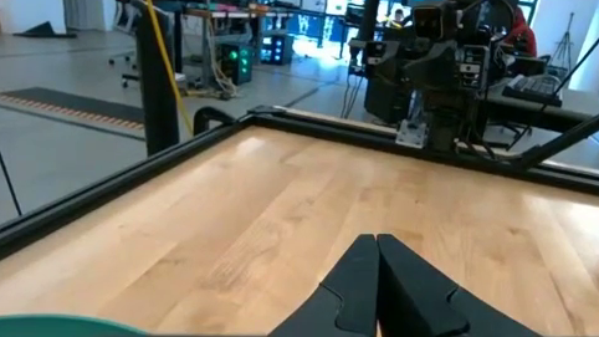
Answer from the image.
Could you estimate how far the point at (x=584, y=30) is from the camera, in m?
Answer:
4.06
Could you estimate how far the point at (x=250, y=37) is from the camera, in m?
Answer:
4.68
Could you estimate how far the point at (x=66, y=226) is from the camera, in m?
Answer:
0.42
